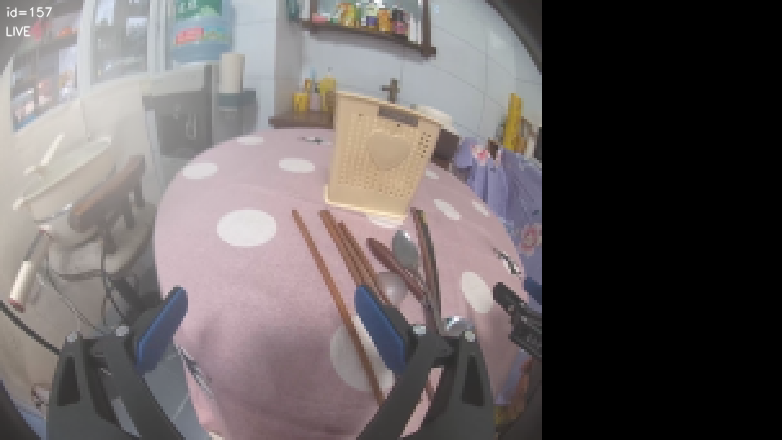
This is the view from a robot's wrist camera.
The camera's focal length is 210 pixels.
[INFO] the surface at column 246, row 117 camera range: 91.2 centimeters.
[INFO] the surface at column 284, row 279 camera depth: 19.0 centimeters.
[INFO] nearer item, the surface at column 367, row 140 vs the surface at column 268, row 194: The surface at column 367, row 140.
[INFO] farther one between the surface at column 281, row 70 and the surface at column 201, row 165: The surface at column 281, row 70.
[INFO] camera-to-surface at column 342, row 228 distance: 24.2 centimeters.
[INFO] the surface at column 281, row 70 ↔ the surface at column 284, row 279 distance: 96.4 centimeters.
